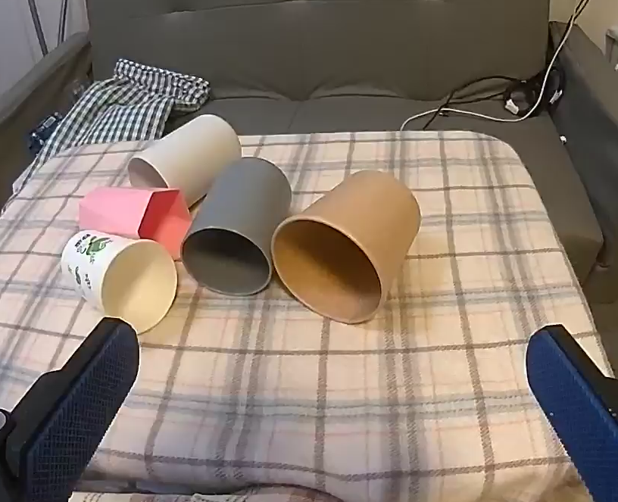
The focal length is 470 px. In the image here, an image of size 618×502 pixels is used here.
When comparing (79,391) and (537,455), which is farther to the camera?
(537,455)

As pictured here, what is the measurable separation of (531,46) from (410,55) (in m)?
0.284

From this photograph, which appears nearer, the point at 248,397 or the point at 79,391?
the point at 79,391

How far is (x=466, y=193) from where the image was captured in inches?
17.12

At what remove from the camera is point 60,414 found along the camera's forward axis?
0.247 ft

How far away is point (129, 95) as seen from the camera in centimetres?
100.3

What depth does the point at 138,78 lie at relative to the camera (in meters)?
1.049

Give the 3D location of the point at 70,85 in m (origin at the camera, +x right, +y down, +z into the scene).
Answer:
(-0.639, -0.413, 1.061)

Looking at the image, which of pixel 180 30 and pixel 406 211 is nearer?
pixel 406 211

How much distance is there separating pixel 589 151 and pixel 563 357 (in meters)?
0.824

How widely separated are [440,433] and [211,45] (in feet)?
3.338

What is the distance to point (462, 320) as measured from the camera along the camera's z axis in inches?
12.97

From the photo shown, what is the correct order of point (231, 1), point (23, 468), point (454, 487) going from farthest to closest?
1. point (231, 1)
2. point (454, 487)
3. point (23, 468)

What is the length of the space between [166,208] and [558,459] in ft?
1.135

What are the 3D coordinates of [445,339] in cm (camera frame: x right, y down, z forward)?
(9.6, 6.5, 31.8)

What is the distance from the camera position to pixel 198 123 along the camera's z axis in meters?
0.445

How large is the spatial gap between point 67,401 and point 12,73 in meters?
1.735

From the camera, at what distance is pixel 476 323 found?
324mm

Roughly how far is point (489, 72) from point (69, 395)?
1.071 metres

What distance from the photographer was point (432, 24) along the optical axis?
3.001ft

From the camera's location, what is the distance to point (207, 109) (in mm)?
1042

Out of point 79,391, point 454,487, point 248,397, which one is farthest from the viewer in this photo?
point 248,397

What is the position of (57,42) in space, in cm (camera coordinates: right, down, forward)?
(-79.2, -61.1, 118.5)
